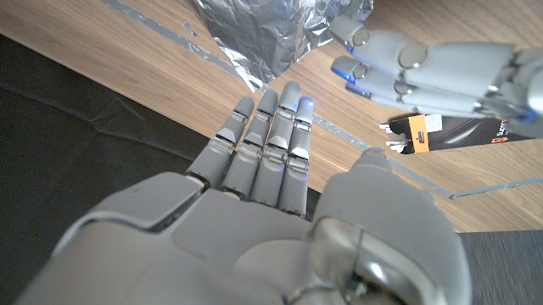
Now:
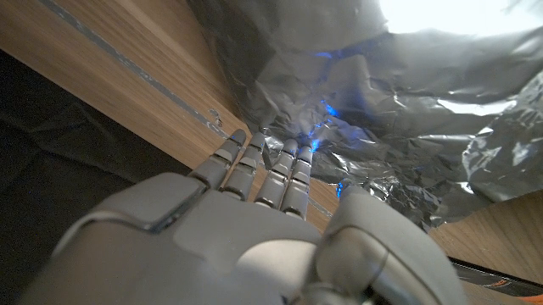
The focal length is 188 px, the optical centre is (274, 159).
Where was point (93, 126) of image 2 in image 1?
[130, 111]
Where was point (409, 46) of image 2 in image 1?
out of view
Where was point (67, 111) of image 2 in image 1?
[112, 104]
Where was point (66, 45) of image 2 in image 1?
[95, 25]
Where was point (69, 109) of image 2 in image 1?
[113, 102]
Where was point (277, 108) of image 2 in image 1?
out of view
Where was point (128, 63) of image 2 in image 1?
[128, 12]
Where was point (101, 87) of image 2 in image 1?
[124, 62]
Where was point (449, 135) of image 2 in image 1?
out of view
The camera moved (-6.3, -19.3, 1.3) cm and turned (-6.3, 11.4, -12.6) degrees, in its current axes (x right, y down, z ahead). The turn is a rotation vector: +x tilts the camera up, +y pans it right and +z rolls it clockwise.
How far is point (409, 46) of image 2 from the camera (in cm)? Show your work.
Same point in image 1: out of view, so can't triangulate
Depth ≈ 9.3 cm
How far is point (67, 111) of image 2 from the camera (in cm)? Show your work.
Same point in image 1: (112, 104)
Lens distortion: small
With the camera's turn undone = (112, 104) rotated by (6.3, -11.4, 12.6) degrees = (44, 15)
Shift in y = 15 − 111 = -96 px
Pixels from centre = 15 − 159 = -144 px
Depth = (focal length × move down − pixels from centre × move ahead) / shift = (188 × (-19.3) − (-144) × 1.3) / (-96) = (-3628.4 − (-187.2)) / (-96) = -3441.2 / (-96) = 35.8 cm
